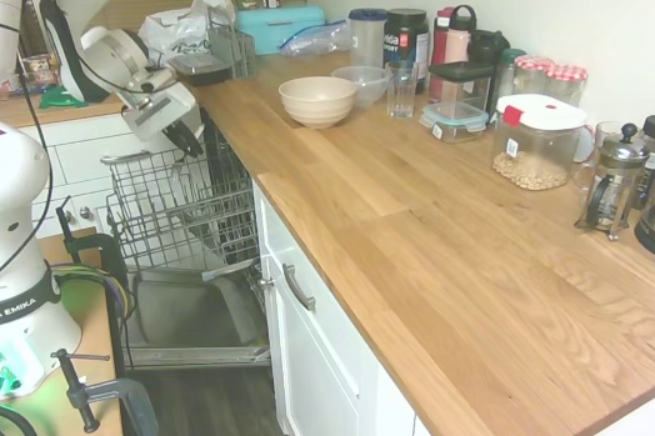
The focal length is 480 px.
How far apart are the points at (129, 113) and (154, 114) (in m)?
0.070
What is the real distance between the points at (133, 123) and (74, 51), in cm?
30.7
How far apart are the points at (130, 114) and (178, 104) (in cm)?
14.6
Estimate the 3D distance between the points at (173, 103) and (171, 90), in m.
0.032
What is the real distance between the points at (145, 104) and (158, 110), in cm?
3.0
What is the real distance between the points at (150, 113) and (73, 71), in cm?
23.7
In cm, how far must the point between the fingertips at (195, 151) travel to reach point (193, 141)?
2.8
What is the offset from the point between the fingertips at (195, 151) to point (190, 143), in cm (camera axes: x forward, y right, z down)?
-2.3, -0.5, -2.0
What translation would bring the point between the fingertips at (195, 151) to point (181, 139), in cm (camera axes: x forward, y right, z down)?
-3.0, -2.4, -2.8
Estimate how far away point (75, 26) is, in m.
0.845
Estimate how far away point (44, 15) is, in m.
0.829
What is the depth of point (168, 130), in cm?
117.2
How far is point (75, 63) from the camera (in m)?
0.903
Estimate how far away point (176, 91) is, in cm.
109.5
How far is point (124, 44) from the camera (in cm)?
99.2
